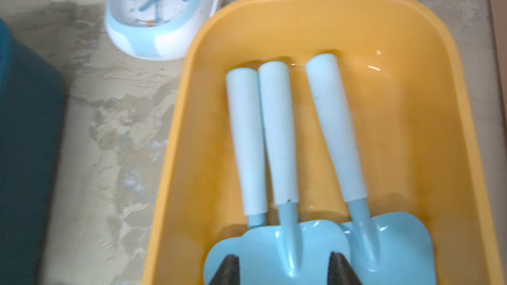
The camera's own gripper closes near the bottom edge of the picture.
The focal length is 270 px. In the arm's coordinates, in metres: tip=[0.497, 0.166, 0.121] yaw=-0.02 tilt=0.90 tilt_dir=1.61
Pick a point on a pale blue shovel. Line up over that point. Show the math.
Pale blue shovel: pixel (391, 241)
Where the gripper would land: (294, 268)
Error right in the picture: about 0.062 m
Error up in the picture: about 0.014 m
Picture right, in the arm's axes = (cos(yaw), sin(yaw)) = (cos(-0.02), sin(-0.02)) = (1.000, -0.020)
Picture up, in the arm's axes = (-sin(yaw), cos(yaw)) = (0.020, 1.000)
Move = error right * picture right + error up * picture up = 0.062 * (1.000, -0.020) + 0.014 * (0.020, 1.000) = (0.062, 0.013) m
Target = tip + move = (0.497, 0.166) + (0.062, 0.013) = (0.559, 0.179) m
Distance to move = sqrt(0.062^2 + 0.013^2) = 0.063 m
Lined up before the move (within 0.02 m)? 0.063 >= 0.02, so no
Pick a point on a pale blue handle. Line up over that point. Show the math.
Pale blue handle: pixel (242, 78)
Where the gripper would land: (294, 268)
Error right in the picture: about -0.036 m
Error up in the picture: about 0.121 m
Picture right, in the arm's axes = (cos(yaw), sin(yaw)) = (cos(-0.02), sin(-0.02)) = (1.000, -0.020)
Picture up, in the arm's axes = (-sin(yaw), cos(yaw)) = (0.020, 1.000)
Move = error right * picture right + error up * picture up = -0.036 * (1.000, -0.020) + 0.121 * (0.020, 1.000) = (-0.034, 0.122) m
Target = tip + move = (0.497, 0.166) + (-0.034, 0.122) = (0.463, 0.288) m
Distance to move = sqrt((-0.034)^2 + 0.122^2) = 0.127 m
Lined up before the move (within 0.02 m)? 0.127 >= 0.02, so no
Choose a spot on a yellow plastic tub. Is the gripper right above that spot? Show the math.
Yellow plastic tub: pixel (391, 41)
Where the gripper would land: (294, 268)
Error right in the picture: about 0.075 m
Error up in the picture: about 0.142 m
Picture right, in the arm's axes = (cos(yaw), sin(yaw)) = (cos(-0.02), sin(-0.02)) = (1.000, -0.020)
Picture up, in the arm's axes = (-sin(yaw), cos(yaw)) = (0.020, 1.000)
Move = error right * picture right + error up * picture up = 0.075 * (1.000, -0.020) + 0.142 * (0.020, 1.000) = (0.078, 0.140) m
Target = tip + move = (0.497, 0.166) + (0.078, 0.140) = (0.575, 0.306) m
Distance to move = sqrt(0.078^2 + 0.140^2) = 0.160 m
Lined up (within 0.02 m)? 0.160 >= 0.02, so no
